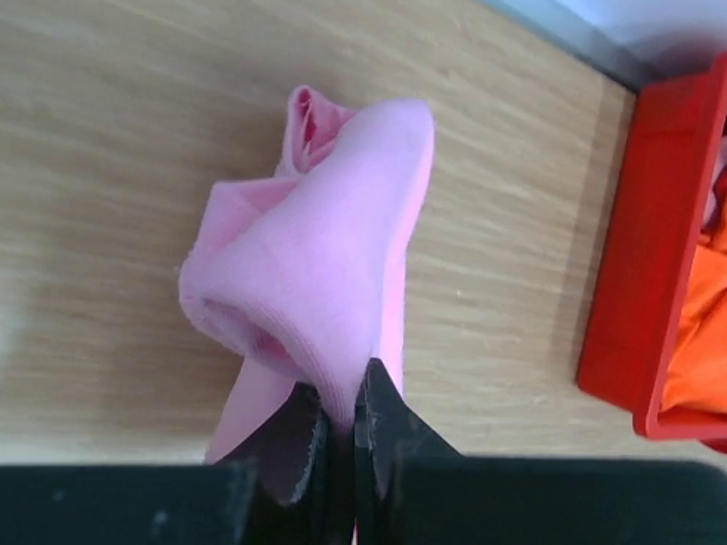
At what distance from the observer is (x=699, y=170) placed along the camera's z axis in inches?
16.32

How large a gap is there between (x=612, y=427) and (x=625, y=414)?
0.069ft

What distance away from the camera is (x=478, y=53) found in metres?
0.383

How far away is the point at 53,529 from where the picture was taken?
0.031 metres

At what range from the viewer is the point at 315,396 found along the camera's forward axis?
10.9 cm

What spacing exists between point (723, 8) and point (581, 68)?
0.311ft

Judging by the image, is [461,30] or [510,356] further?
[510,356]

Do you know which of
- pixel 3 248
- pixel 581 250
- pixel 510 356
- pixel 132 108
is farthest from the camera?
pixel 581 250

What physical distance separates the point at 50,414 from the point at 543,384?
353 mm

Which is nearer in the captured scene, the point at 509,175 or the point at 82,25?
the point at 82,25

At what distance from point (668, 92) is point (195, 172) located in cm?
36.9

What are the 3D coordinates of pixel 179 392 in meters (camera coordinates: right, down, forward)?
(-0.097, 0.063, 0.302)

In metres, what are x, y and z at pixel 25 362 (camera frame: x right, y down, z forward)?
(-0.154, 0.041, 0.260)

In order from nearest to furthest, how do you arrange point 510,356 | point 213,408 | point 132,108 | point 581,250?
point 132,108
point 213,408
point 510,356
point 581,250

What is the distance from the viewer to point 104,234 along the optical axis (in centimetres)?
27.3

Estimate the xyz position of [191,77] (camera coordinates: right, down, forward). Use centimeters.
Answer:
(-8.4, -9.5, 28.6)

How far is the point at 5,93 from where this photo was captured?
245 millimetres

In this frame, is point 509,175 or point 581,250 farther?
point 581,250

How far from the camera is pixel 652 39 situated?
459 millimetres

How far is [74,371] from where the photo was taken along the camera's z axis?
27.2 cm

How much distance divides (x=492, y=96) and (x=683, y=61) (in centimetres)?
21.0

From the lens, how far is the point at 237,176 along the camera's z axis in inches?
11.98

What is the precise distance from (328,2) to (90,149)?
0.151 meters
